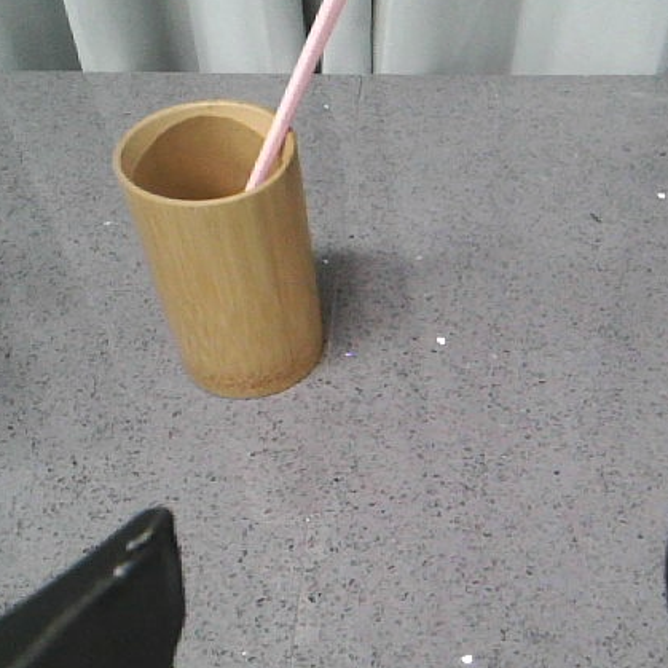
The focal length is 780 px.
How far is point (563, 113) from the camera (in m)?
0.605
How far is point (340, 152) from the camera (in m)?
0.567
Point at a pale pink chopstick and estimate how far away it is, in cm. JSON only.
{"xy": [298, 75], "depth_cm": 34.1}
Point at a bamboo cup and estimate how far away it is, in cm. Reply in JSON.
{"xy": [227, 249], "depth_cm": 33.2}
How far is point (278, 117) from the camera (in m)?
0.349
